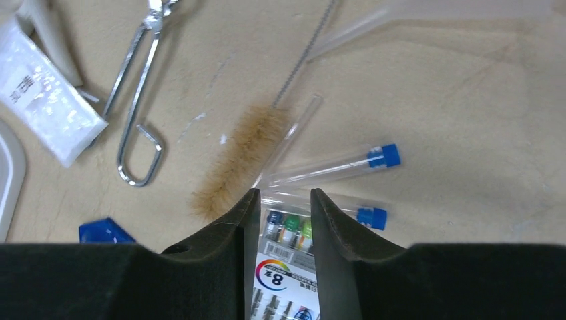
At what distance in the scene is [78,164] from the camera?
22.5 cm

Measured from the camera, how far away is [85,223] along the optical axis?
0.242m

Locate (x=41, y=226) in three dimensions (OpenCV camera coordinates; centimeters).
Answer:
(-22.0, 5.5, 25.5)

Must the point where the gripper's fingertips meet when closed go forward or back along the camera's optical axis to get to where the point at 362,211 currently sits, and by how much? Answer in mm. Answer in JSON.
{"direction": "forward", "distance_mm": 32}

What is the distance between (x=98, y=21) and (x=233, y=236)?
0.187 meters

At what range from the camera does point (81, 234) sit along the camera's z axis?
0.241 meters

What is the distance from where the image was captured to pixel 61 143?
0.207 m

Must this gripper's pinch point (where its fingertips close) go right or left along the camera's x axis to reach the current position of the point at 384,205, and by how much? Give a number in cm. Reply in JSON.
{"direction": "right", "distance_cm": 6.2}

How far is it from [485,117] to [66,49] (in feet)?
0.861

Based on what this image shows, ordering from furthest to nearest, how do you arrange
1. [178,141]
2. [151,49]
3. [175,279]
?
[178,141] > [151,49] > [175,279]

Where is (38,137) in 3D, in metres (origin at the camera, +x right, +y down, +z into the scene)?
(-0.183, -0.020, 0.209)

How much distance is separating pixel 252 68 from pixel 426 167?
12.0 cm

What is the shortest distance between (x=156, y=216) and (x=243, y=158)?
97 mm

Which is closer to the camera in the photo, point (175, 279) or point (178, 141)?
point (175, 279)

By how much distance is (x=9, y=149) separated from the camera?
0.225m

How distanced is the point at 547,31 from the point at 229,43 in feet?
0.542

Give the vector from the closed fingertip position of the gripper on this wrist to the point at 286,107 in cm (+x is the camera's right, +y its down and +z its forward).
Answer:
(0.0, -5.0, 2.8)

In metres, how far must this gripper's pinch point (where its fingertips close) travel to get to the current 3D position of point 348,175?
0.051

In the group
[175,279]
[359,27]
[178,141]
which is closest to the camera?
[175,279]

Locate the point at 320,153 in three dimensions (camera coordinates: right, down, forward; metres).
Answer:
(0.020, -0.007, 0.182)

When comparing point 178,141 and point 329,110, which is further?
point 178,141

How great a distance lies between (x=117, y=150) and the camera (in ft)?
0.701

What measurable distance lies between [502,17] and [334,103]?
0.301 feet

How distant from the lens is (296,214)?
0.644 feet

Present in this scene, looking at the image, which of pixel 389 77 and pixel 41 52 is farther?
pixel 41 52

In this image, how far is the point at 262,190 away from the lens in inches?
7.74

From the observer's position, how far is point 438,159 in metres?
0.168
